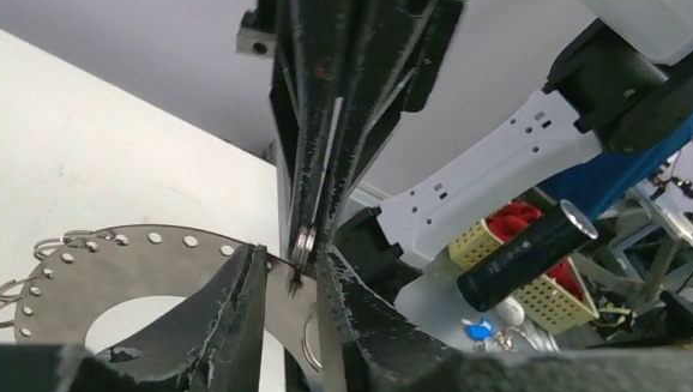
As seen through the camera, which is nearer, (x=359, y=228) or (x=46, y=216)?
(x=46, y=216)

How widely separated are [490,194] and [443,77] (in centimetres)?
33.7

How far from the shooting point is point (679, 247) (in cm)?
298.6

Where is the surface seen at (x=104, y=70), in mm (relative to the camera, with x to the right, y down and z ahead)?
(-315, -164, 649)

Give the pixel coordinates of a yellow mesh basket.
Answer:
[547,301]

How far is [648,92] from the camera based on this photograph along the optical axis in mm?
420

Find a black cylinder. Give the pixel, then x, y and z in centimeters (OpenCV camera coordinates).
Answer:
(523, 255), at (25.7, 8.8, 79.4)

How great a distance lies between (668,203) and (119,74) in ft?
9.515

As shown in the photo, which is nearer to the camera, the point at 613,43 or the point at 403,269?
the point at 613,43

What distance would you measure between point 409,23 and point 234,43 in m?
0.555

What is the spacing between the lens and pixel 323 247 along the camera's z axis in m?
0.155

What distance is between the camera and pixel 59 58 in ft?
2.056

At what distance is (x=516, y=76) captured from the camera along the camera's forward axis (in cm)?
79.6

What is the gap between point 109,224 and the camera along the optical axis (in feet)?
1.583

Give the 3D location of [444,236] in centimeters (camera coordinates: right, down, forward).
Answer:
(9.2, 3.9, 50.9)

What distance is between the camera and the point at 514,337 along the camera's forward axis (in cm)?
86.1

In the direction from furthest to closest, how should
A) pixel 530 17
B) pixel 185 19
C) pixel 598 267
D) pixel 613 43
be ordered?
pixel 598 267, pixel 530 17, pixel 185 19, pixel 613 43

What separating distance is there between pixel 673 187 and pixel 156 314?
2.960 metres

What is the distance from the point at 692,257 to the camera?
313.2 cm
